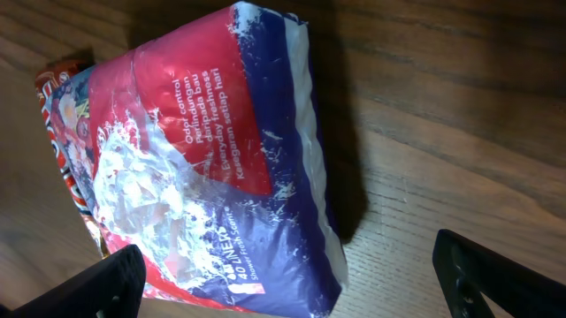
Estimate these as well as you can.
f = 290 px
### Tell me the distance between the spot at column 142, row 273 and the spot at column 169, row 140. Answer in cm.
~4.7 centimetres

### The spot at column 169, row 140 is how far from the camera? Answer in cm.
Somewhere near 10.5 centimetres.

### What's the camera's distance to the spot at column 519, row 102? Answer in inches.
Around 4.4 inches.

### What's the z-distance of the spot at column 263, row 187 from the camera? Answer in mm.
The depth is 103 millimetres.

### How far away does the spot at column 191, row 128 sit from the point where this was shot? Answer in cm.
10.2 centimetres from the camera.

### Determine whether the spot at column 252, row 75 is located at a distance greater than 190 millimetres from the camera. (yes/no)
no

